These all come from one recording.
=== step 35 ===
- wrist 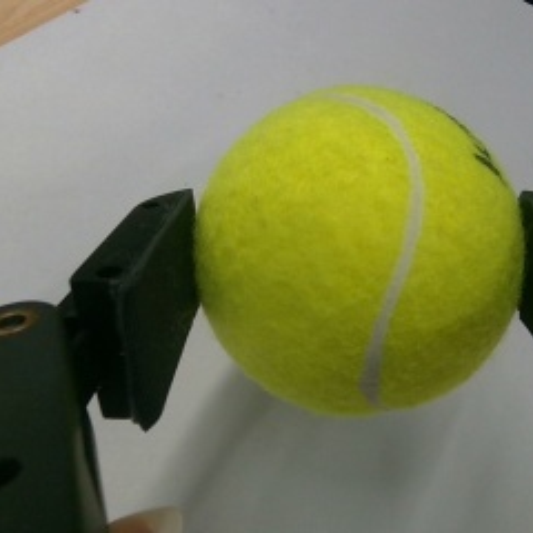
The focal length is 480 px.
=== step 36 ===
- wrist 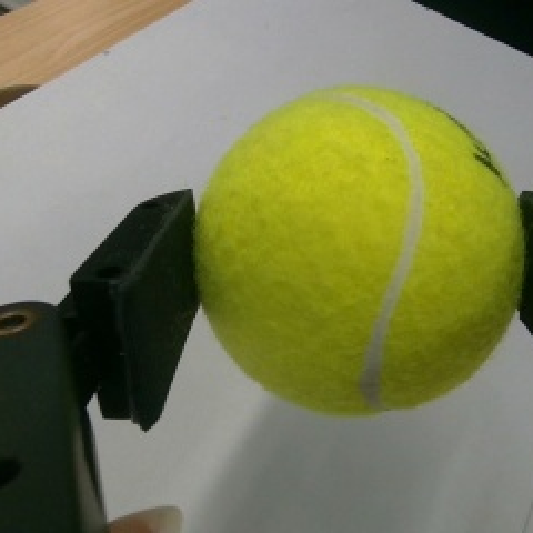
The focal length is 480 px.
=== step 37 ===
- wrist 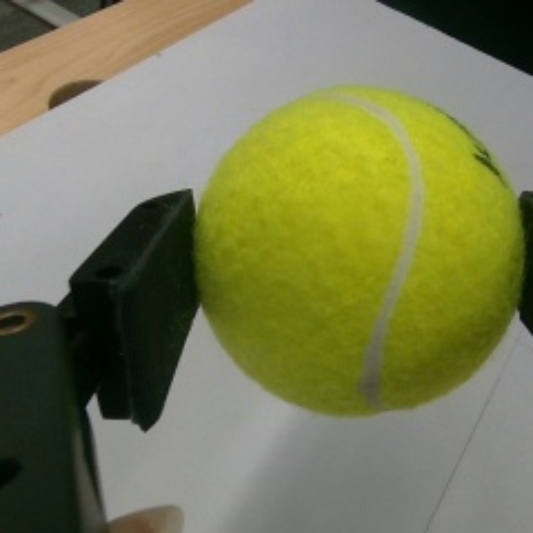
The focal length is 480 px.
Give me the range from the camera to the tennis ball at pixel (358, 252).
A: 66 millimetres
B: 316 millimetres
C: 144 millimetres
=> A
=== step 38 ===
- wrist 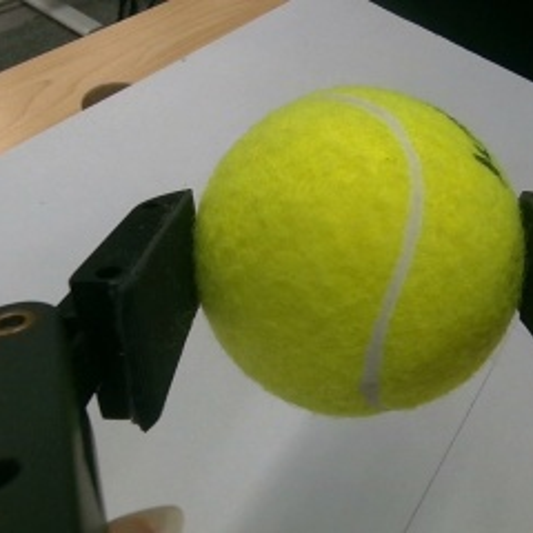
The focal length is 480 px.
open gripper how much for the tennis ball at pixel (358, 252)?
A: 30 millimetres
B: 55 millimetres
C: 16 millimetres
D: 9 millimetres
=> B
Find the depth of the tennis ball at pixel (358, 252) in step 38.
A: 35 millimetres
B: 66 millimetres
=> B
